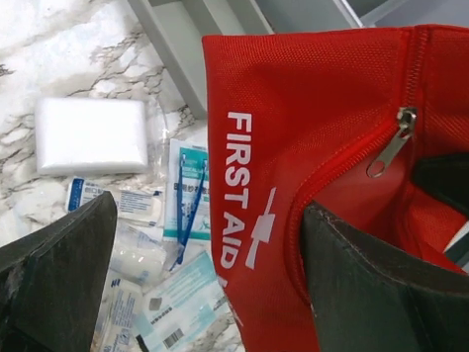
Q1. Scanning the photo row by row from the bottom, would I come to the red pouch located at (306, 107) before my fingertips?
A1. No.

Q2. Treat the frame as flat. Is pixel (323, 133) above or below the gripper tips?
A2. In the frame, pixel (323, 133) is above the gripper tips.

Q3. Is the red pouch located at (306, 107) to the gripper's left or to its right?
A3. From what I can see, right.

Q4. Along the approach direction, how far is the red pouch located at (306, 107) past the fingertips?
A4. 4.8 cm ahead.

